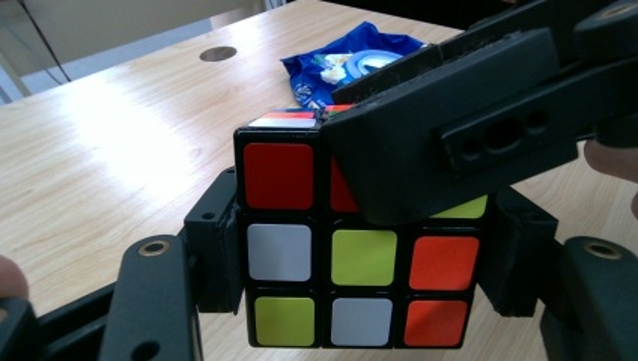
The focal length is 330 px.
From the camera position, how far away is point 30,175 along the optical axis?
0.878ft

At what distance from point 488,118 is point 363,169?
28 millimetres

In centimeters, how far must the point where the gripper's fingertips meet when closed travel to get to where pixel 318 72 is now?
22.3

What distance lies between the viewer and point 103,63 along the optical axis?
4.507ft

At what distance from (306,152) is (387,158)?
0.018 meters

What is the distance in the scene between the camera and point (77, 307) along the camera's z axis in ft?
0.216

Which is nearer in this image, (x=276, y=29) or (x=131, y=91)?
(x=131, y=91)

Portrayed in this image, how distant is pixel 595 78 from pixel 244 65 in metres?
0.387

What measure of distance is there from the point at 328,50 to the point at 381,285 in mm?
311

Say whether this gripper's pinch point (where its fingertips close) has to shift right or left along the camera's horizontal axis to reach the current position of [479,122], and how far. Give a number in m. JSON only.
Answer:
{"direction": "right", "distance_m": 0.022}

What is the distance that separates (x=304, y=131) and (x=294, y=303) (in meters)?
0.045

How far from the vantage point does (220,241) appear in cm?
7.3

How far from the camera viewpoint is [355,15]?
509 mm

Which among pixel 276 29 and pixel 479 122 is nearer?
pixel 479 122

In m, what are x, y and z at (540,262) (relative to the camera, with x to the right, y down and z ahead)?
(0.050, 0.018, 0.073)

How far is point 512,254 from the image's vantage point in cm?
7.3

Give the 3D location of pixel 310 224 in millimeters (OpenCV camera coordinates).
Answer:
(-2, 11, 80)

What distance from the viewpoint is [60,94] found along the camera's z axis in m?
0.374

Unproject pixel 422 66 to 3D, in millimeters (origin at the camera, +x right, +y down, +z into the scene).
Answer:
(35, -38, 110)

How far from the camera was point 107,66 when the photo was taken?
138.3 cm

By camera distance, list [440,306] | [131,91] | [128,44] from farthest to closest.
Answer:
[128,44] > [131,91] > [440,306]

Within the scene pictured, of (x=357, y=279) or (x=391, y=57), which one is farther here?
(x=391, y=57)

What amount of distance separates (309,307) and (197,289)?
0.029m

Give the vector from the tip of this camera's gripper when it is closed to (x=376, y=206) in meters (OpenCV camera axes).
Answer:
(0.005, 0.005, -0.031)

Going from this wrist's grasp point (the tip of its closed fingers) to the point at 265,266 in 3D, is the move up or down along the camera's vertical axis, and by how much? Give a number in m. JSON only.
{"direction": "down", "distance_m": 0.020}

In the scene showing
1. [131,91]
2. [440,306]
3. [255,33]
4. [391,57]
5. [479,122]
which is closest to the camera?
[479,122]

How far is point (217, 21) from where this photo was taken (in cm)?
174.7
